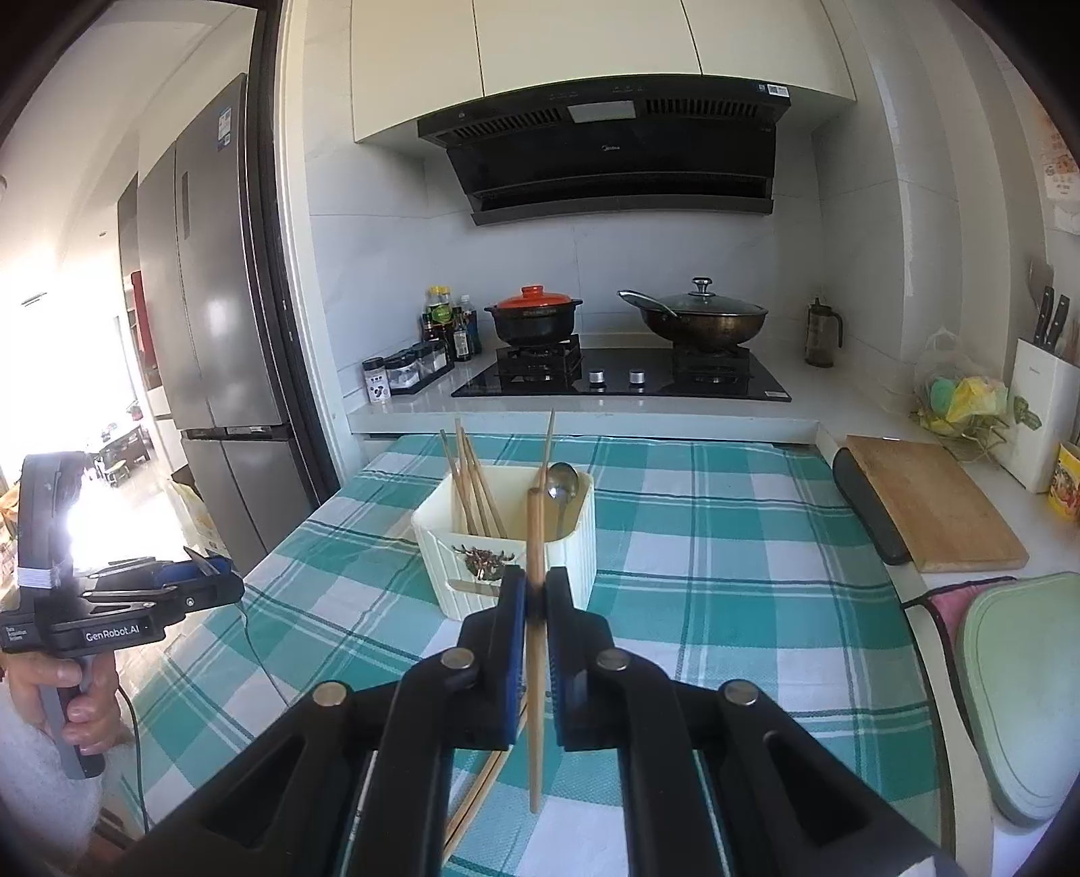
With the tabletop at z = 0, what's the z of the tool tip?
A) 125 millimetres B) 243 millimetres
B
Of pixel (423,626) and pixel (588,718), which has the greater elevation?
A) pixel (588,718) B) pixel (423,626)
A
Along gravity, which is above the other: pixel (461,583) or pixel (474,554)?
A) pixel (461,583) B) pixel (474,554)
B
